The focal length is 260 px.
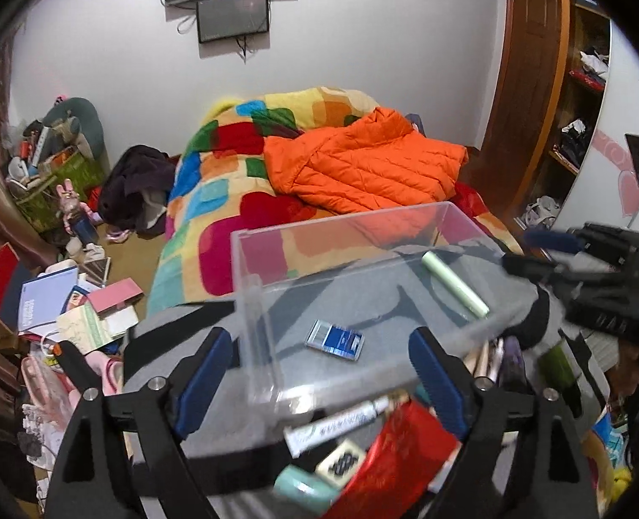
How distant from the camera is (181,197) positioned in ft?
2.101

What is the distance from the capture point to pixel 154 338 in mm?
228

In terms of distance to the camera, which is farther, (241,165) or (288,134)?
(288,134)

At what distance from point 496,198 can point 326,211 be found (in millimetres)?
1957

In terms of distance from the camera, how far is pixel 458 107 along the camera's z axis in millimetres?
1712

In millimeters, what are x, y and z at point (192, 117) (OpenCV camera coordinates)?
(-801, -891, 1313)

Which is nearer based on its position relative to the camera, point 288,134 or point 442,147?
point 442,147

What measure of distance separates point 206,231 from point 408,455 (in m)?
0.466

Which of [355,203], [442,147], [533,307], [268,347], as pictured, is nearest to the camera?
[268,347]

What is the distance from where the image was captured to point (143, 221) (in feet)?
2.430

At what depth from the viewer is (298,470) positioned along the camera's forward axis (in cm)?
14.3

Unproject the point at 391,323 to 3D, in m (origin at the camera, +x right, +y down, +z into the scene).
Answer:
(0.073, 0.065, 0.252)

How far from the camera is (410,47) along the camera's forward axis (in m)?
1.279

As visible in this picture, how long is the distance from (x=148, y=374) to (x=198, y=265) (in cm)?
23.4

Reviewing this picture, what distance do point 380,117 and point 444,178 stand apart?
0.258 meters

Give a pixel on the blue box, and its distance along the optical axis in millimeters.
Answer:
[334,340], 228 millimeters

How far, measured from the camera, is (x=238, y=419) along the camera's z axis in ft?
0.580

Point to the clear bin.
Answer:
(253, 284)

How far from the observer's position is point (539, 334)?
0.735 feet
